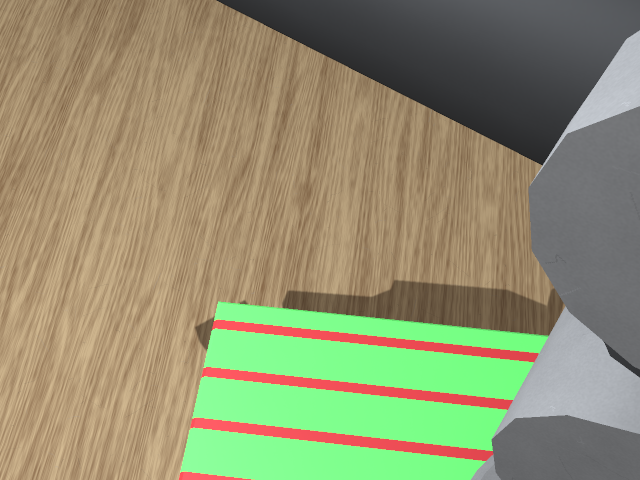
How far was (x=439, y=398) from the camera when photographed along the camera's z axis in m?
0.485

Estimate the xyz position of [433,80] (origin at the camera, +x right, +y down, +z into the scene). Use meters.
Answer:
(0.026, -0.037, 0.226)

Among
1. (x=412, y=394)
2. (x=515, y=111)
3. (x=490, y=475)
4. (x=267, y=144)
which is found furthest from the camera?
(x=267, y=144)

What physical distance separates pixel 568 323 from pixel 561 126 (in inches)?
3.50

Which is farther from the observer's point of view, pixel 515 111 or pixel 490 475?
pixel 490 475

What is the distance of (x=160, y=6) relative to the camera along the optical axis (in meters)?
1.659

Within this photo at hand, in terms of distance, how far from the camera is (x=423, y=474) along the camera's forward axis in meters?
0.462

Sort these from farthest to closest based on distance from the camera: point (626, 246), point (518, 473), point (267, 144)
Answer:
point (267, 144) > point (518, 473) > point (626, 246)

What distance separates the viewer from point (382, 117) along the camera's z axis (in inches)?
59.27

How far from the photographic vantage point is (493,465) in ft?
1.402

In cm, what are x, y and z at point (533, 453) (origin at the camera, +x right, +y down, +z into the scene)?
(5.9, 5.9, 27.2)

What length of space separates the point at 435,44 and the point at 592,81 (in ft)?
0.126

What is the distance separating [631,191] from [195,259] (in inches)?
47.11

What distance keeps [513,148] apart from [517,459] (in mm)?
99

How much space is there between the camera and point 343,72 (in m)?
1.563

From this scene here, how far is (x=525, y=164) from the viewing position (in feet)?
4.751

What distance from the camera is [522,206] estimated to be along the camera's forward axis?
4.601ft

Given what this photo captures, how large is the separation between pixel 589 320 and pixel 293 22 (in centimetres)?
10.5

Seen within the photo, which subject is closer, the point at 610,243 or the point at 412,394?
the point at 610,243

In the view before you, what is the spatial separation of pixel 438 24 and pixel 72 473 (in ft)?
3.478

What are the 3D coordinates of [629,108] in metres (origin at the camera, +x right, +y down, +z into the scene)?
(0.052, -0.022, 0.167)

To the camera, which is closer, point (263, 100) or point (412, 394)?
point (412, 394)

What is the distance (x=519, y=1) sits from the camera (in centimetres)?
20.5
